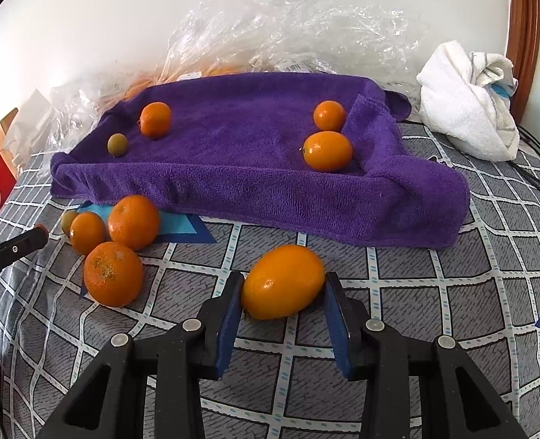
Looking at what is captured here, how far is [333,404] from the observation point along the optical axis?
0.085 m

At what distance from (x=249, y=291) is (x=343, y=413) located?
0.238 feet

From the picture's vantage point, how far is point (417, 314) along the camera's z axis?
105 mm

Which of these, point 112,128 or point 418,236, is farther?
point 112,128

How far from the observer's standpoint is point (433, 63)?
0.215m

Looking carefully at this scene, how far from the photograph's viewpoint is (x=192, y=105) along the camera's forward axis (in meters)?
0.302

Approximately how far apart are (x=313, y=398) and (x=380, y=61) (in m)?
0.412

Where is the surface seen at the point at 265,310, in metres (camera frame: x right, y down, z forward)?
(-0.002, 0.040, 0.102)

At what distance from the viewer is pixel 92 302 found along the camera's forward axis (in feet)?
0.420

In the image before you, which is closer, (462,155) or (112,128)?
(462,155)

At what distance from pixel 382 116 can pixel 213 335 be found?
0.641ft

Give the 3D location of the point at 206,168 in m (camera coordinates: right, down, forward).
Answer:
(-0.039, -0.031, 0.147)

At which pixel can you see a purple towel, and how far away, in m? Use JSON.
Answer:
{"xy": [239, 180], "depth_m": 0.142}

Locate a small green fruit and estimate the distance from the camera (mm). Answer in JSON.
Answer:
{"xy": [117, 144], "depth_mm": 231}

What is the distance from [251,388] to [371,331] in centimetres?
6.5

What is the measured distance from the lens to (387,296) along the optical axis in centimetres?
11.5

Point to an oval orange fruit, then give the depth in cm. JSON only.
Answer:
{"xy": [283, 280], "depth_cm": 10.1}

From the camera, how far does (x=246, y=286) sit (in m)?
0.106

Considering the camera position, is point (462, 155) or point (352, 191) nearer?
point (352, 191)

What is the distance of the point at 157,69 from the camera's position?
35.3 centimetres
